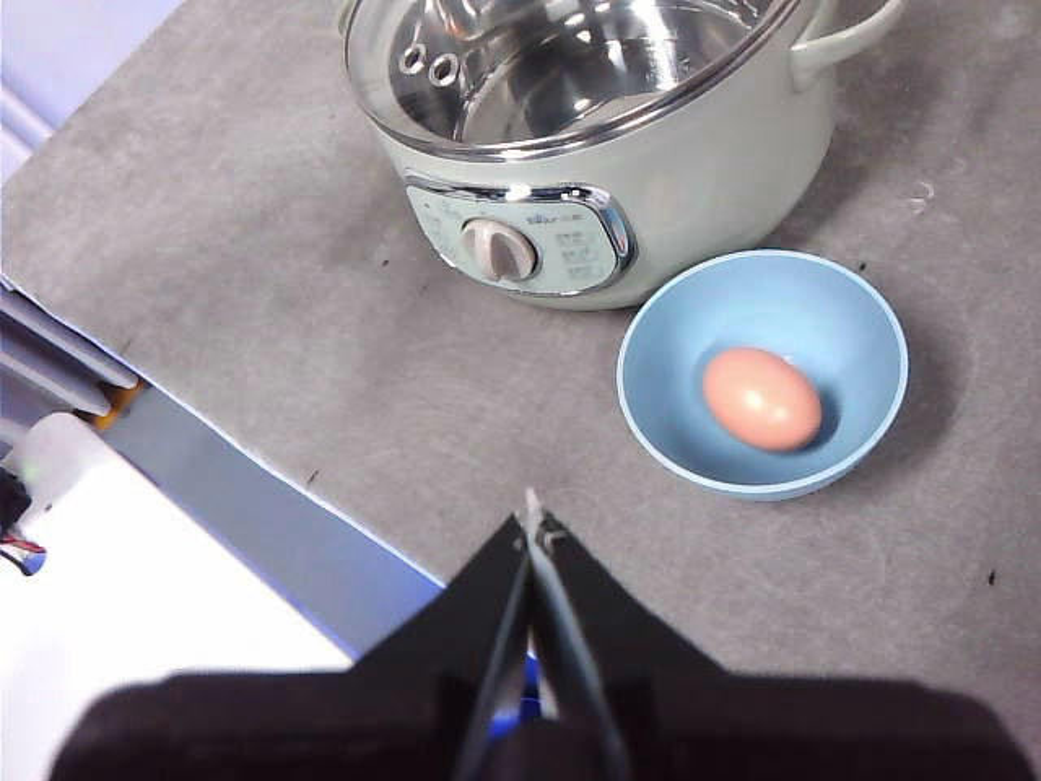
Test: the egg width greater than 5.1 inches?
nope
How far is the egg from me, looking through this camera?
~13.0 inches
